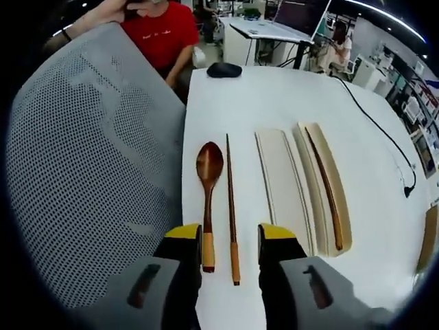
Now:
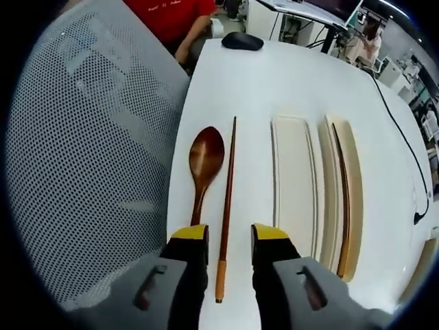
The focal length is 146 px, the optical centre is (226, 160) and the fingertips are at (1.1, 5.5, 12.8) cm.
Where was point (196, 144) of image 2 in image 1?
[200, 155]
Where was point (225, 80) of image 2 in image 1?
[214, 105]
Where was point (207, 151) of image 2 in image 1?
[210, 160]
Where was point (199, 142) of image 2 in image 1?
[202, 154]
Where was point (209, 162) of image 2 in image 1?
[212, 168]
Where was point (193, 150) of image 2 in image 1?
[199, 160]
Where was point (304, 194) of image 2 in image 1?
[290, 189]
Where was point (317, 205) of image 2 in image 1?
[304, 199]
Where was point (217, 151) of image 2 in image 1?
[217, 160]
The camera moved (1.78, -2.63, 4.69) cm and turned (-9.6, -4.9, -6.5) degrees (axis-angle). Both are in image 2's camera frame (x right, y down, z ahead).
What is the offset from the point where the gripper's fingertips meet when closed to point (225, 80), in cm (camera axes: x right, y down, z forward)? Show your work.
Same point in image 1: (214, 105)
Lens distortion: too large to triangulate
Estimated depth ≈ 22.4 cm
Right of the camera ≈ -0.3 cm
Down from the camera ≈ -13.9 cm
Offset = (right, down, depth) − fingertips = (-0.3, -13.9, 22.4) − (1.1, 5.5, 12.8) = (-1.4, -19.4, 9.6) cm
Is that point where the fingertips would close? no
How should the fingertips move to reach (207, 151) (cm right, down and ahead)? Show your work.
Same point in image 1: (210, 160)
Lens distortion: small
Corrected for the turn = (210, 160) rotated by (9.6, 4.9, 6.5) degrees = (224, 134)
Disparity in x = 224 − 207 = 17 px
Pixels from centre = 224 − 226 = -2 px
Depth = (focal length × move right − pixels from centre × move ahead) / disparity = (146 × 1.78 − (-2) × 4.69) / 17 = (259.88 − (-9.38)) / 17 = 269.26 / 17 = 15.8 cm
Right of the camera = (x − centre x) × depth / focal length = (207 − 226) × 15.8 / 146 = -2.1 cm
Down from the camera = (y − centre y) × depth / focal length = (151 − 160) × 15.8 / 146 = -1.0 cm
Offset = (right, down, depth) − fingertips = (-2.1, -1.0, 15.8) − (1.1, 5.5, 12.8) = (-3.2, -6.5, 3.0) cm
Is that point where the fingertips would close? no
